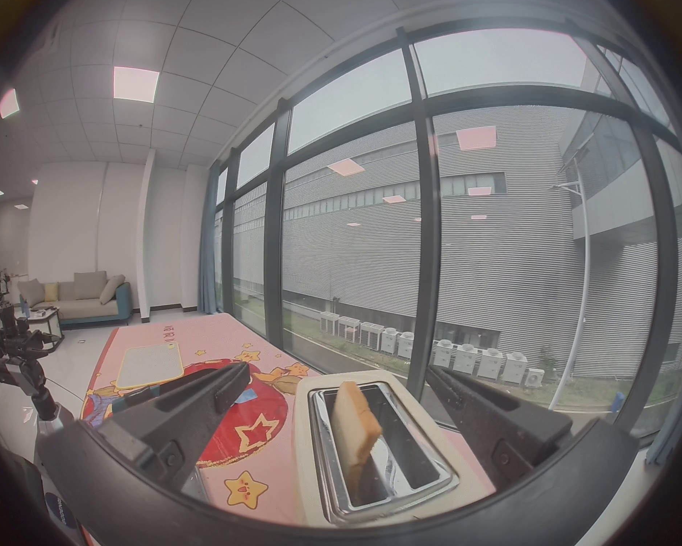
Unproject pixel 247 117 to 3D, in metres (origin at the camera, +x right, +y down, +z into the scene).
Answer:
(-1.223, -2.058, 1.881)

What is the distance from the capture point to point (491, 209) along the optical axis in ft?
2.36

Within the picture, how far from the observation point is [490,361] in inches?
28.73

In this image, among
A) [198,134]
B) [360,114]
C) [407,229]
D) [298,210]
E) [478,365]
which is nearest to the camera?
[478,365]

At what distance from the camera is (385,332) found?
1.15 meters

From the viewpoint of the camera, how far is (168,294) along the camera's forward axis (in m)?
2.87

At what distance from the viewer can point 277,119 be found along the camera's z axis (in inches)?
66.37

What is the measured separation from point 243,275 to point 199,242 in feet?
5.06

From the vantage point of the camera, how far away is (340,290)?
1387 millimetres

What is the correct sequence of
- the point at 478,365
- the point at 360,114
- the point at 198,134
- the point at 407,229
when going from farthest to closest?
1. the point at 198,134
2. the point at 360,114
3. the point at 407,229
4. the point at 478,365

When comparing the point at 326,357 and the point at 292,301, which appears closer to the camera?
the point at 326,357

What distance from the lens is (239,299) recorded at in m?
2.66

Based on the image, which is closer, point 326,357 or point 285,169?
point 326,357

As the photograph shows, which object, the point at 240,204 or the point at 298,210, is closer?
the point at 298,210

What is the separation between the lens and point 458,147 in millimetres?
789

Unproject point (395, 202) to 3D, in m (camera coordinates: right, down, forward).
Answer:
(0.329, -0.424, 1.084)

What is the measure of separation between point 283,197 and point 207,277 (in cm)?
225.4

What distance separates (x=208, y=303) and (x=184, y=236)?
4.409ft

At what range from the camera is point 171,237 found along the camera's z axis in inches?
112.22

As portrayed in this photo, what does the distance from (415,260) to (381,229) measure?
296 millimetres

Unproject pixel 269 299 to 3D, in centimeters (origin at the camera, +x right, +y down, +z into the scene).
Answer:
(-72.4, 26.3, 182.3)

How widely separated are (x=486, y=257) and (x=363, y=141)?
3.677 ft

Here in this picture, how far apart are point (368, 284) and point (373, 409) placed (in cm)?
107.5
